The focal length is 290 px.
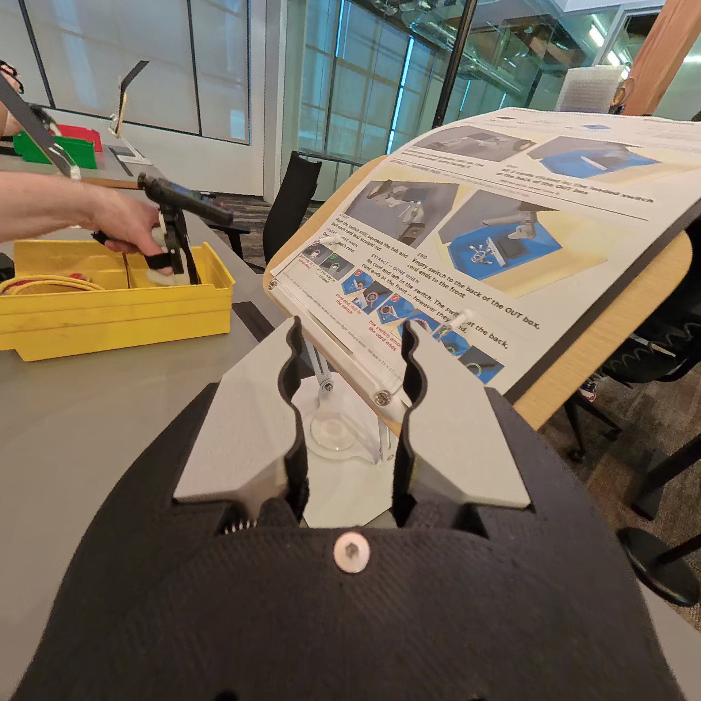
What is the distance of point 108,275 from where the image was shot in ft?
1.789

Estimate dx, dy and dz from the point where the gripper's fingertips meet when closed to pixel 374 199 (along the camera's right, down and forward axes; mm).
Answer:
(27, -159, 185)

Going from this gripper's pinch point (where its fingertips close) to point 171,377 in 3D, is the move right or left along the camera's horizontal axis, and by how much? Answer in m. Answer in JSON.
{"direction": "left", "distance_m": 0.261}

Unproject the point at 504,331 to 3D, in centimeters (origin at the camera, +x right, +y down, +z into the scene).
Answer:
(10.9, -1.4, 21.0)

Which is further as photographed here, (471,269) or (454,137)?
(454,137)

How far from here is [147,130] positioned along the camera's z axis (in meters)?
3.819

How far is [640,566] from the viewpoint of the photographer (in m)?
1.069

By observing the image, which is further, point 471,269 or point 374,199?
point 374,199

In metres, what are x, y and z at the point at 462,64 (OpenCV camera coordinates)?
(1.647, -4.230, 4.343)

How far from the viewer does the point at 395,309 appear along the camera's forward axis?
258 mm

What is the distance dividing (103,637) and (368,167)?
17.42 inches

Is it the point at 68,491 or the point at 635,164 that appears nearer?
the point at 635,164

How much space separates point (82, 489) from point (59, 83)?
17.027 ft

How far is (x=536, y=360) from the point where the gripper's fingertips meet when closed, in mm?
129

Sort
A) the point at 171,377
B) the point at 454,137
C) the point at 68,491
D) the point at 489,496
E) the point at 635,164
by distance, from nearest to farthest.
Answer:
the point at 489,496, the point at 635,164, the point at 68,491, the point at 454,137, the point at 171,377

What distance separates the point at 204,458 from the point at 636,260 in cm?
26.3

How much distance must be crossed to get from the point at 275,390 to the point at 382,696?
66 mm

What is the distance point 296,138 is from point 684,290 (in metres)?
5.074

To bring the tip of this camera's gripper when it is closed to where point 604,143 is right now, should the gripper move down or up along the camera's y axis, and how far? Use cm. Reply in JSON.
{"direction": "up", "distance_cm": 17.5}

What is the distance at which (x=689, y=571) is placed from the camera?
3.547 ft

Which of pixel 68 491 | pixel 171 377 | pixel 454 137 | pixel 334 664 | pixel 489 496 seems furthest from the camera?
pixel 171 377

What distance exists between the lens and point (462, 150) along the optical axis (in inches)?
12.63

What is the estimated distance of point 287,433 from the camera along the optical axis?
0.076 metres

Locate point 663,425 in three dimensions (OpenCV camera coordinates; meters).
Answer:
(1.976, 0.471, 1.856)

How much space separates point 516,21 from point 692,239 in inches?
144.95

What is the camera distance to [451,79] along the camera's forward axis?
4.462 feet

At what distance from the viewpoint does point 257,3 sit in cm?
382.4
